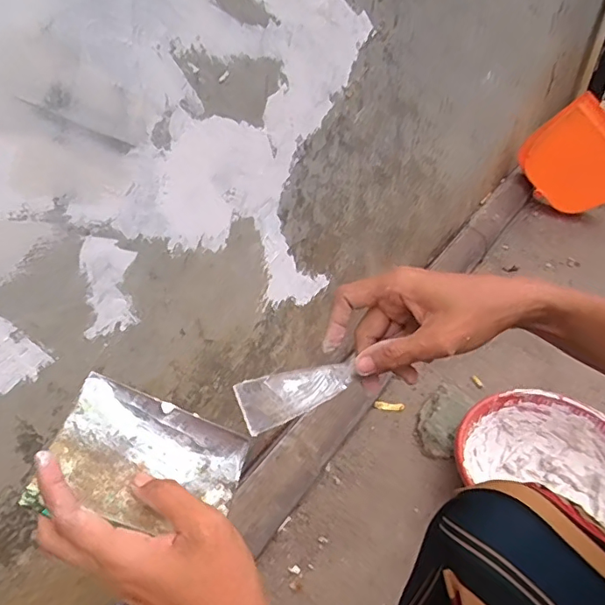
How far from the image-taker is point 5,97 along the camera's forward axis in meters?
0.31

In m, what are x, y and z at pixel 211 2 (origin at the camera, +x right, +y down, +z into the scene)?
(-0.073, -0.239, 0.410)

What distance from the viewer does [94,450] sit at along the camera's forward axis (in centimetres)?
31.3

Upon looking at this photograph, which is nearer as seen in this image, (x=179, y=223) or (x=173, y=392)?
(x=179, y=223)

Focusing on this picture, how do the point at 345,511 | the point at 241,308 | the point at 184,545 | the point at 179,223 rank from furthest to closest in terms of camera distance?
1. the point at 345,511
2. the point at 241,308
3. the point at 179,223
4. the point at 184,545

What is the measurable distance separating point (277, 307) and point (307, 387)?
32.8cm

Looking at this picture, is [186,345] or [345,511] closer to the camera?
[186,345]

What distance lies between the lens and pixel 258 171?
1.757 ft

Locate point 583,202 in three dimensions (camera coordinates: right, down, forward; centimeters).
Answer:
(77.5, -27.5, 142.9)

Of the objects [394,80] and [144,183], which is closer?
[144,183]

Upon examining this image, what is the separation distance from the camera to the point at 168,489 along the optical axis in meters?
0.30

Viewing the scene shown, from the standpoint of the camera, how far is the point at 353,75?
24.49 inches

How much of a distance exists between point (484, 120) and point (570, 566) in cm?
95.7

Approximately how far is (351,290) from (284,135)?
0.26m

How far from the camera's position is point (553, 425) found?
0.85 m

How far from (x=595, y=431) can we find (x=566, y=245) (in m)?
0.68

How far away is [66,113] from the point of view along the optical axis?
13.57 inches

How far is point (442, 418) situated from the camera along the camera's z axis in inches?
34.29

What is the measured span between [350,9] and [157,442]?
0.50m

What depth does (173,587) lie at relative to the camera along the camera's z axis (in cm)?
26.6

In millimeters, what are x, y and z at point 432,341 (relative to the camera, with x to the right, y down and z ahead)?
(84, 25, 335)

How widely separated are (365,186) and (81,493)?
1.938 feet

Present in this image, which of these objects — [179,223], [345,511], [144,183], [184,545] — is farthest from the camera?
[345,511]
